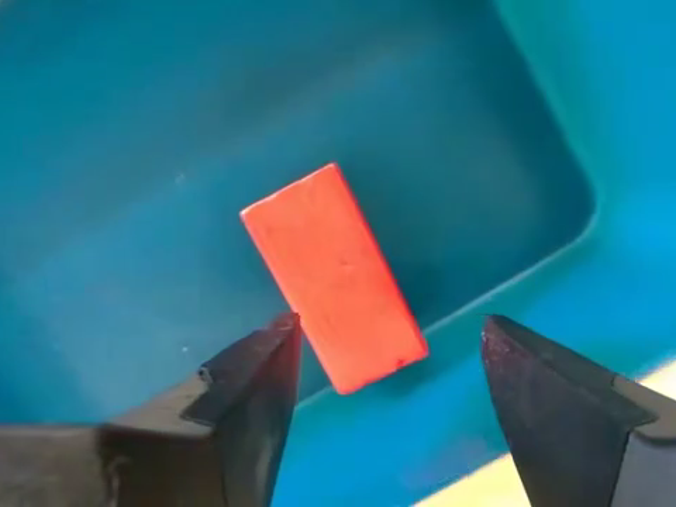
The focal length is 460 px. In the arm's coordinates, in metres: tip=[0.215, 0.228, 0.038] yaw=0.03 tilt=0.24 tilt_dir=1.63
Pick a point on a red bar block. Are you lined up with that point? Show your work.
Red bar block: pixel (333, 279)
Going straight down, the gripper lands at: (395, 319)
Offset right in the image ≈ -0.018 m
Offset up in the image ≈ 0.012 m
Image right, in the arm's axes = (cos(yaw), sin(yaw)) = (cos(0.03), sin(0.03)) = (1.000, 0.030)
Image up, in the arm's axes = (-sin(yaw), cos(yaw)) = (-0.030, 1.000)
Move = offset right × image right + offset up × image up = -0.018 × (1.000, 0.030) + 0.012 × (-0.030, 1.000) = (-0.018, 0.011) m
Target = tip + move = (0.215, 0.228) + (-0.018, 0.011) = (0.197, 0.239) m
Distance to move = √((-0.018)² + 0.011²) = 0.021 m
Lined up (within 0.02 m)? 0.021 ≥ 0.02, so no
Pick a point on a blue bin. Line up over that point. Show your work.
Blue bin: pixel (72, 211)
Going straight down, the gripper lands at: (395, 319)
Offset right in the image ≈ -0.108 m
Offset up in the image ≈ 0.030 m
Image right, in the arm's axes = (cos(yaw), sin(yaw)) = (cos(0.03), sin(0.03)) = (1.000, 0.030)
Image up, in the arm's axes = (-sin(yaw), cos(yaw)) = (-0.030, 1.000)
Move = offset right × image right + offset up × image up = -0.108 × (1.000, 0.030) + 0.030 × (-0.030, 1.000) = (-0.109, 0.027) m
Target = tip + move = (0.215, 0.228) + (-0.109, 0.027) = (0.106, 0.255) m
Distance to move = √((-0.109)² + 0.027²) = 0.112 m
Lined up to begin with (within 0.02 m)? 0.112 ≥ 0.02, so no
